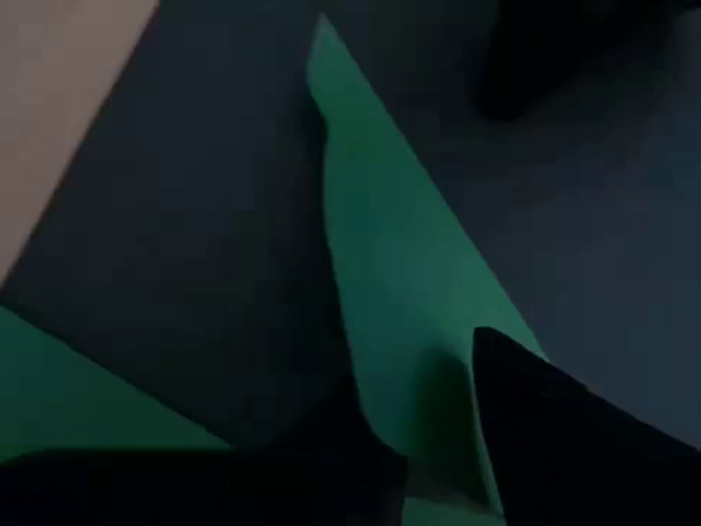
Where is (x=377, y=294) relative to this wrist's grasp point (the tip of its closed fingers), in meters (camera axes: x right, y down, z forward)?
(-0.013, -0.011, 0.011)

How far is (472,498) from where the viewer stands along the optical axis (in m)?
0.12

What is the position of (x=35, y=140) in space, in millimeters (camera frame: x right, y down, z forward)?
(-68, -26, 108)

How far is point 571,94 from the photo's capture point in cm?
15.6

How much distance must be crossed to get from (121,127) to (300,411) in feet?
0.25

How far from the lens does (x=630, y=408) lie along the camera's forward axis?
0.14 metres

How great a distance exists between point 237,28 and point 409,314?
0.284ft

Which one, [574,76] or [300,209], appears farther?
[574,76]

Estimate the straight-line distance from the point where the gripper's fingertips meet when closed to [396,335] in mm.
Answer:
13

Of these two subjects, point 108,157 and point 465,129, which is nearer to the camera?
point 108,157

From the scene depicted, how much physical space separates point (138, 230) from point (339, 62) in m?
0.07

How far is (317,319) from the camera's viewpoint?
116 millimetres

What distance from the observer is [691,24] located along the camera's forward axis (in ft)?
0.59

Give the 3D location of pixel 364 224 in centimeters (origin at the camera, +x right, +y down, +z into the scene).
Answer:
(0.4, -1.0, 12.3)

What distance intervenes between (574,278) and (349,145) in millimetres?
81

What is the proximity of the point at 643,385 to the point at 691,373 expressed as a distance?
0.89 inches

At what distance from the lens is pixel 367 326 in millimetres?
117

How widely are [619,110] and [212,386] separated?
0.16 m

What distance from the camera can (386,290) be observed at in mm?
120

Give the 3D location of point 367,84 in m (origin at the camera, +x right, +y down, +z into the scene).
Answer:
(0.005, -0.050, 0.132)

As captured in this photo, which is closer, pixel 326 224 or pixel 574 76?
pixel 326 224

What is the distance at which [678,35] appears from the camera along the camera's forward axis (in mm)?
177

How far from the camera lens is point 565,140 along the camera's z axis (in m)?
0.15

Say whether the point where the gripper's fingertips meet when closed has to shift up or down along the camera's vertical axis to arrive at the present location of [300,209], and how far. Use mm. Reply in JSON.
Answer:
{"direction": "up", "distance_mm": 32}

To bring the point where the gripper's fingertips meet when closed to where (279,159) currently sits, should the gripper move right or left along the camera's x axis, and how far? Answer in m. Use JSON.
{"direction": "left", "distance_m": 0.038}
